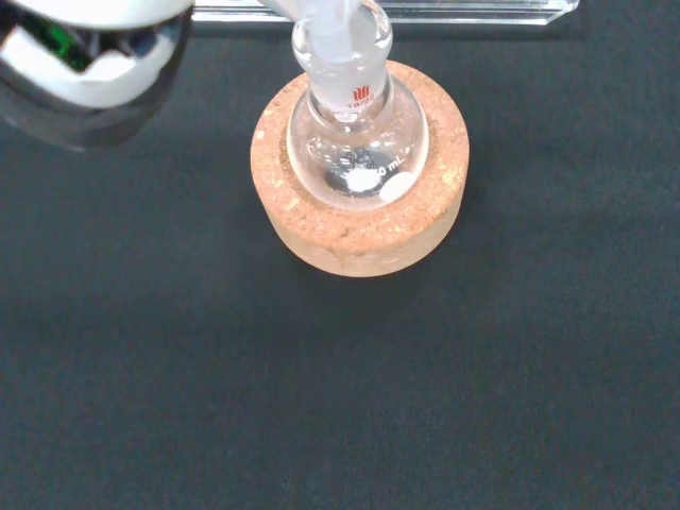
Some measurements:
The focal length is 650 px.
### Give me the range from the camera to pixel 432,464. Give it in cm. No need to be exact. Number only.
22

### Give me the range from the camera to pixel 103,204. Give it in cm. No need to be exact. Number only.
26

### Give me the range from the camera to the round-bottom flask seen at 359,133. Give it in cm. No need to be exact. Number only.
21

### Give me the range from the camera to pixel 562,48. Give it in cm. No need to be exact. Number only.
28

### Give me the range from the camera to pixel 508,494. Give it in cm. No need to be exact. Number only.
21

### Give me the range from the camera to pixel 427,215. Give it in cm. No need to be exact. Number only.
22

